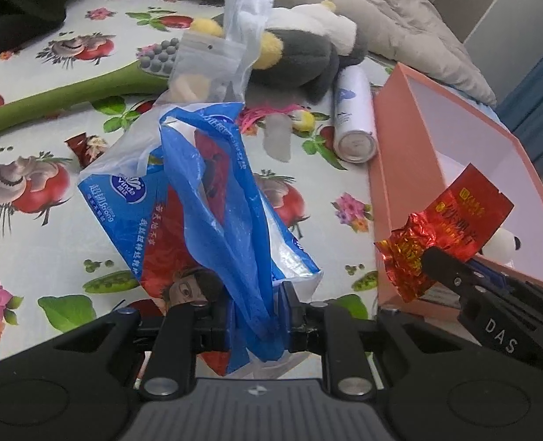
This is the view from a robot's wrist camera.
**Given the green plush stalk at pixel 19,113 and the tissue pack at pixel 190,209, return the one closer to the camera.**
the tissue pack

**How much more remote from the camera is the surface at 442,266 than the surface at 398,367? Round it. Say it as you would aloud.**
eleven centimetres

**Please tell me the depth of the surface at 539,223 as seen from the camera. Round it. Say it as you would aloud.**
forty-one centimetres

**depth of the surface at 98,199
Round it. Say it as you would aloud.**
fifteen centimetres

